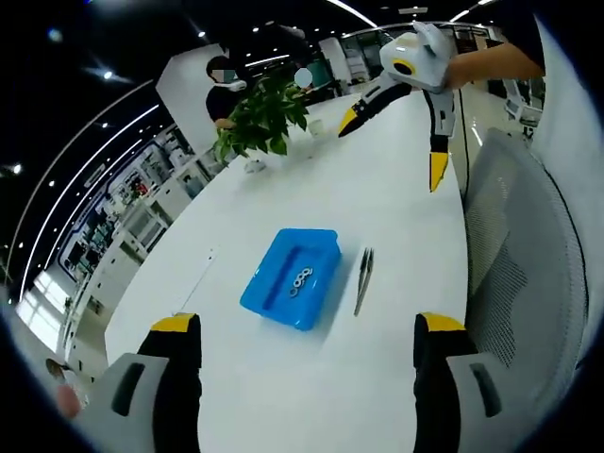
camera to the surface at (356, 177) longer than camera to the surface at (298, 264)? -> yes
How far off is the surface at (395, 151) from the surface at (388, 222)? -> roughly 29.6 cm
If I'm looking through this camera, how far away is the surface at (395, 151)? -> roughly 52.5 cm
Which is closer to the camera if you compare the surface at (353, 164) and the surface at (219, 190)? -> the surface at (353, 164)
Tell me the distance from the viewpoint to the surface at (300, 172). -> roughly 65.9 cm
Can you estimate how far the surface at (298, 264) is from the surface at (356, 177)? -> roughly 28.4 cm
I want to know how far the surface at (300, 172) is from the surface at (353, 164). -> roughly 18.7 cm
How far does the surface at (388, 222) lie from the point of view of this shot? -> roughly 36.2 cm
